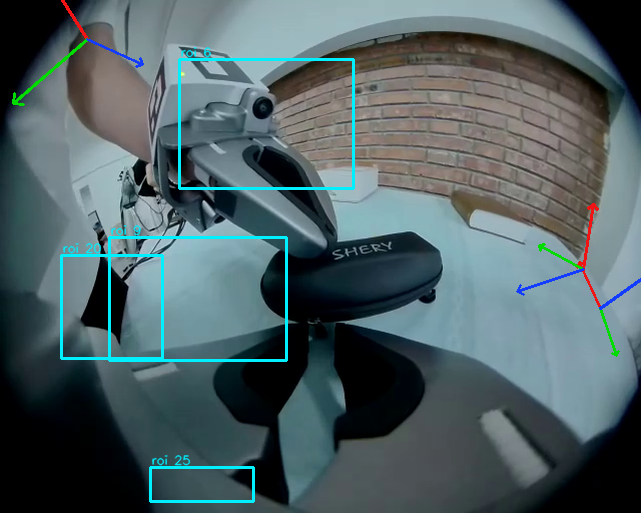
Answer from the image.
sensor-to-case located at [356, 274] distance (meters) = 0.099
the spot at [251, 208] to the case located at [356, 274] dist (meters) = 0.077
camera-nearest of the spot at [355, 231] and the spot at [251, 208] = spot at [251, 208]
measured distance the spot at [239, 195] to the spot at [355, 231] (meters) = 0.216
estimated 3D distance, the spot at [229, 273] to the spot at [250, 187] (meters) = 0.157
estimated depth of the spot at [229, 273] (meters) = 0.190
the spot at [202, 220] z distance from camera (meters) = 0.123
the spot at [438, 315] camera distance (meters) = 0.116
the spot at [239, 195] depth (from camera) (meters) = 0.077
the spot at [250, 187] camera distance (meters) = 0.078
